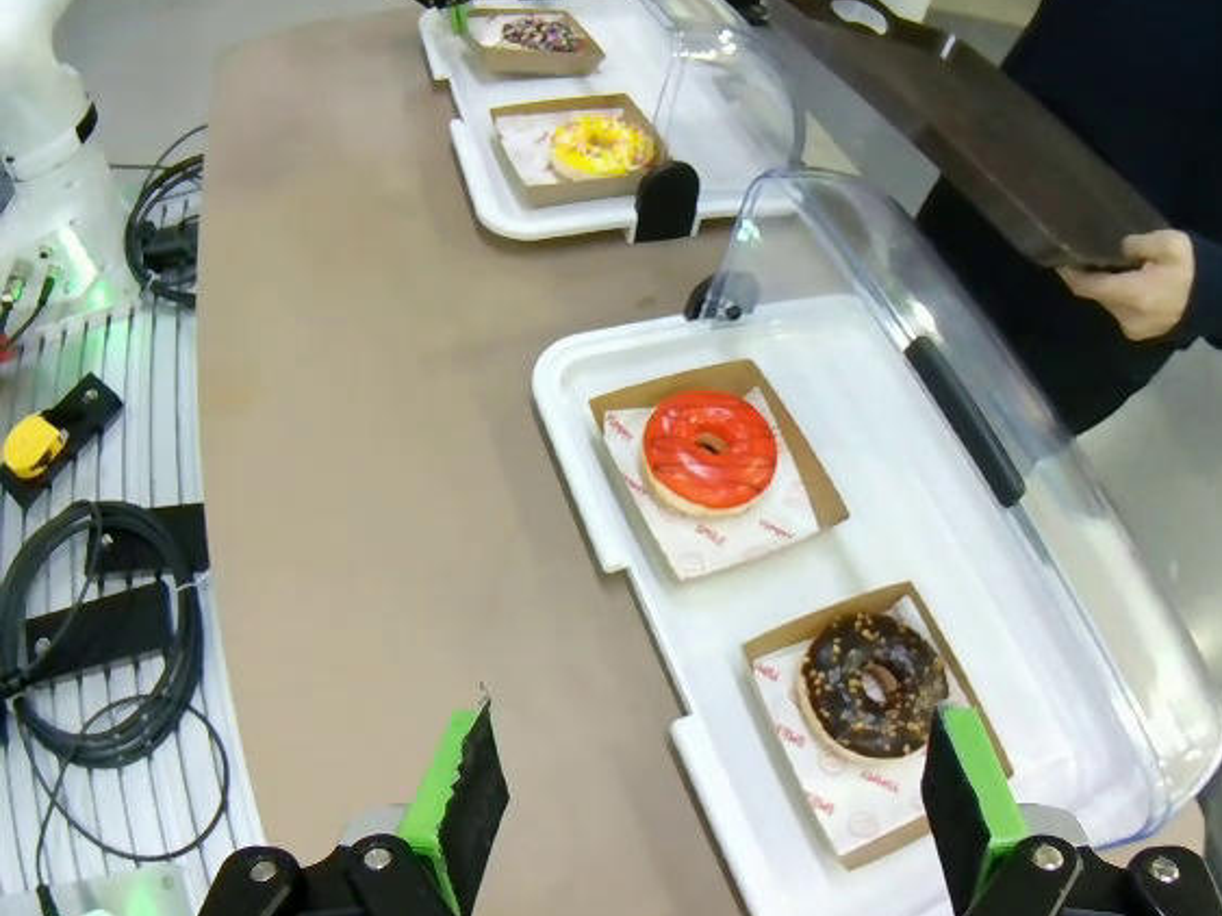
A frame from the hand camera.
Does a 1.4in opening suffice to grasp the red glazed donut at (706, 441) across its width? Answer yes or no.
no
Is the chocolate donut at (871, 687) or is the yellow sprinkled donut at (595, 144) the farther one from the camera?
the yellow sprinkled donut
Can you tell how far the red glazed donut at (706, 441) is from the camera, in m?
about 0.514m
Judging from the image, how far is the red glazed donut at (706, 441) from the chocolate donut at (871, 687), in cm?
about 19.0cm
